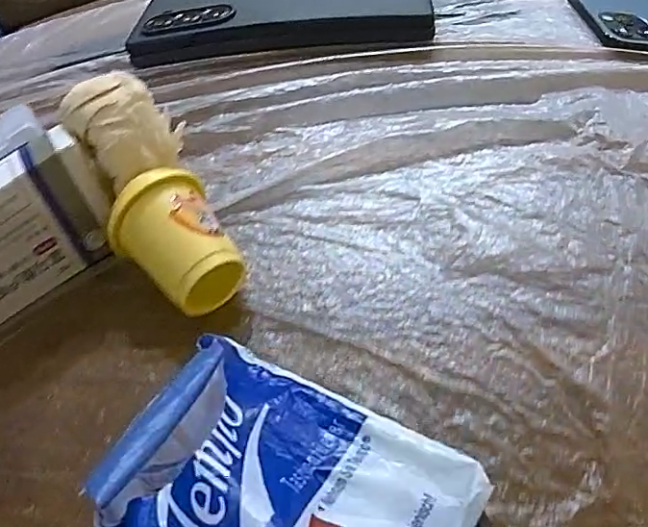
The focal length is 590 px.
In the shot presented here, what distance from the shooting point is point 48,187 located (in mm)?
176

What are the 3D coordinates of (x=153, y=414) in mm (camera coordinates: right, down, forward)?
(-31, 27, 104)

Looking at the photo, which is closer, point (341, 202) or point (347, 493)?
point (347, 493)

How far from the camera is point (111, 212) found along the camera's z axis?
0.643 feet

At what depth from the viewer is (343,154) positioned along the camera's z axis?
0.222 meters

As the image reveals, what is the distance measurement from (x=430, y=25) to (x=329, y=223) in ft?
0.416

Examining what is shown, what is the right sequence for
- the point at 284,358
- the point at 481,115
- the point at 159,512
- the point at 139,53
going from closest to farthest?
the point at 159,512 < the point at 284,358 < the point at 481,115 < the point at 139,53

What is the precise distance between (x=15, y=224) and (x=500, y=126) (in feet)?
0.584

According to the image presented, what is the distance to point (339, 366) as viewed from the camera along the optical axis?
0.166 meters

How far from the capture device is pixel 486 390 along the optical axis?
0.511 ft

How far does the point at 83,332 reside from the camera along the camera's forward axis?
18.6 centimetres

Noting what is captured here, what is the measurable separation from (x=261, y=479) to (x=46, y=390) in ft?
0.368

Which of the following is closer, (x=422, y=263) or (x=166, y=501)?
(x=166, y=501)

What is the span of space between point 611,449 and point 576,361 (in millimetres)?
28

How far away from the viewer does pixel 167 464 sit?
3.85 inches

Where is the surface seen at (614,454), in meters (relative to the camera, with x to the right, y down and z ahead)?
(0.078, 0.047, 0.140)

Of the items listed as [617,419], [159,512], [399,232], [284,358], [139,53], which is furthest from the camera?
[139,53]

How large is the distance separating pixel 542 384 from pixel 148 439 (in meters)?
0.107

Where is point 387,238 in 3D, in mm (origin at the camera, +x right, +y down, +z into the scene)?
(21, -9, 194)

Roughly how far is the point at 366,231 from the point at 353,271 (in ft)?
0.056

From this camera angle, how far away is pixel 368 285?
18.3 cm

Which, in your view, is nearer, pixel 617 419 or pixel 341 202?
pixel 617 419

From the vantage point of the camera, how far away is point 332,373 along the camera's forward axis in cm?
16.5
